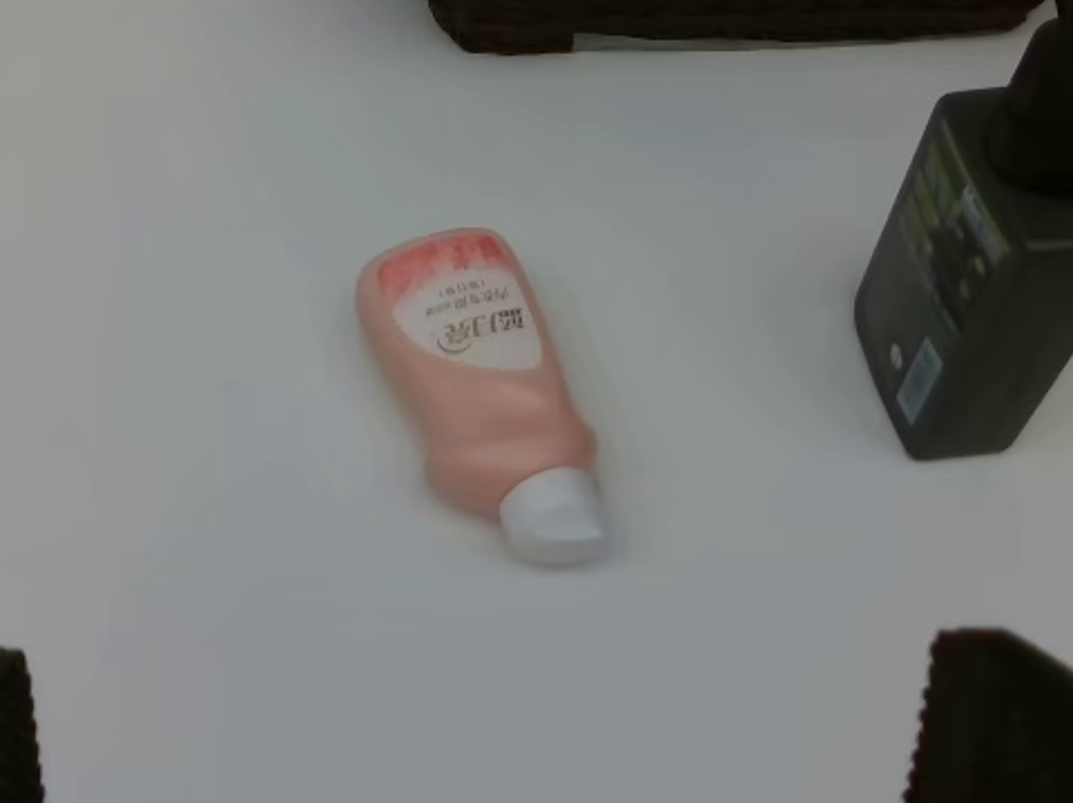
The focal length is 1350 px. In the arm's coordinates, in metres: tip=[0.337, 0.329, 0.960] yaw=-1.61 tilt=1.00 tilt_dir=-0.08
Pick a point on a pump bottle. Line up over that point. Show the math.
Pump bottle: pixel (998, 286)
Where the gripper would land: below the picture
Error right in the picture ≈ 0.152 m
Error up in the picture ≈ 0.167 m
Picture right, in the arm's axes = (cos(yaw), sin(yaw)) = (cos(-1.61), sin(-1.61)) = (-0.039, -0.999)
Picture up, in the arm's axes = (-sin(yaw), cos(yaw)) = (0.999, -0.039)
Move = error right × picture right + error up × picture up = 0.152 × (-0.039, -0.999) + 0.167 × (0.999, -0.039) = (0.161, -0.158) m
Goal = tip + move = (0.337, 0.329) + (0.161, -0.158) = (0.498, 0.171) m
Distance to move = √(0.161² + (-0.158)²) = 0.226 m
Lined up to begin with (within 0.02 m)? 0.226 ≥ 0.02, so no
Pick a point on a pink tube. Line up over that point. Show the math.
Pink tube: pixel (485, 398)
Where the gripper would land: below the picture
Error right in the picture ≈ 0.023 m
Error up in the picture ≈ 0.168 m
Picture right, in the arm's axes = (cos(yaw), sin(yaw)) = (cos(-1.61), sin(-1.61)) = (-0.039, -0.999)
Picture up, in the arm's axes = (-sin(yaw), cos(yaw)) = (0.999, -0.039)
Move = error right × picture right + error up × picture up = 0.023 × (-0.039, -0.999) + 0.168 × (0.999, -0.039) = (0.167, -0.030) m
Goal = tip + move = (0.337, 0.329) + (0.167, -0.030) = (0.504, 0.299) m
Distance to move = √(0.167² + (-0.030)²) = 0.170 m
Lined up to begin with (within 0.02 m)? 0.170 ≥ 0.02, so no
